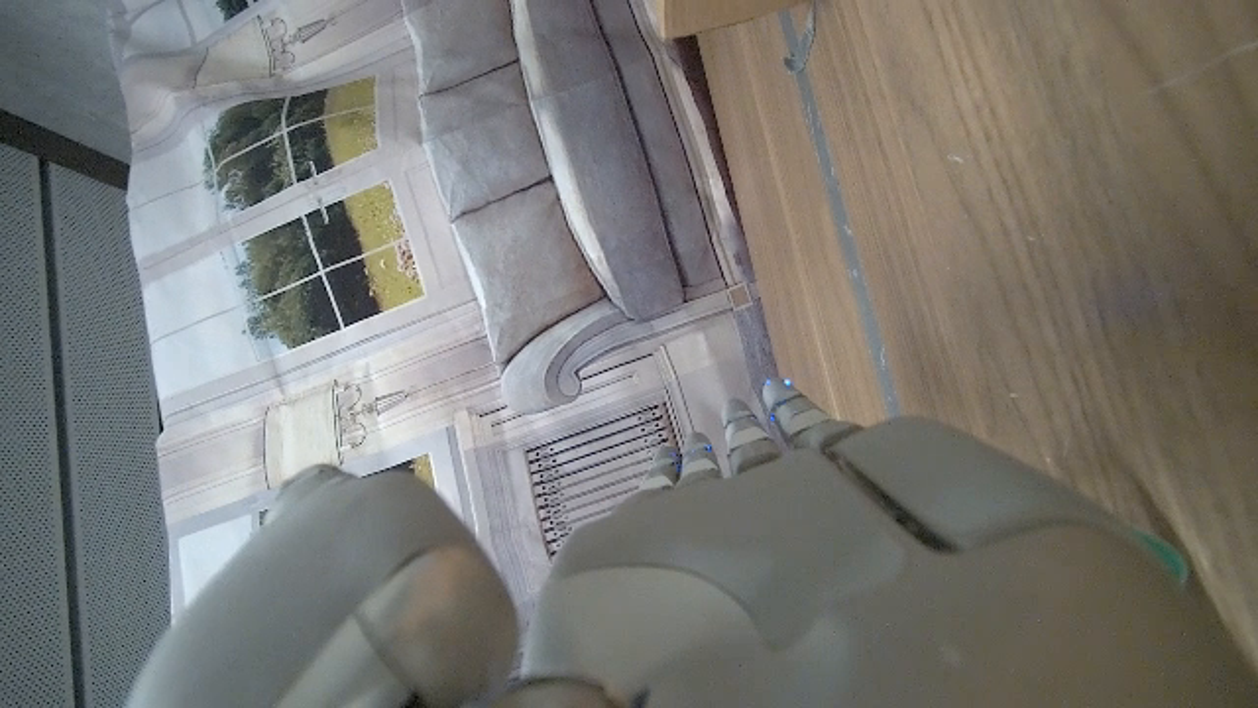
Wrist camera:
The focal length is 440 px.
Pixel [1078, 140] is 0 mm above the table.
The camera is 118 mm above the table.
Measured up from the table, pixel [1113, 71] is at 0 mm.
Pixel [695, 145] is 35 mm above the table.
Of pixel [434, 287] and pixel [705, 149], pixel [434, 287] is higher.
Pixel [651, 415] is 161 mm above the table.
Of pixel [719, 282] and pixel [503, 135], pixel [719, 282] is lower.
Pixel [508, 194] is 283 mm above the table.
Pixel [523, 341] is 304 mm above the table.
